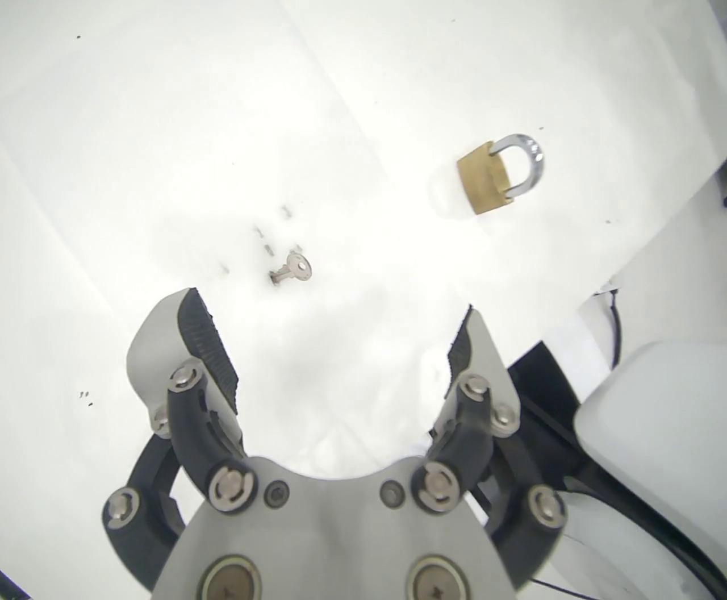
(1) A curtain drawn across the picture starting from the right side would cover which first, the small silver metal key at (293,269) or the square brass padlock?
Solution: The square brass padlock.
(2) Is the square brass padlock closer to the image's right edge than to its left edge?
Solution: Yes.
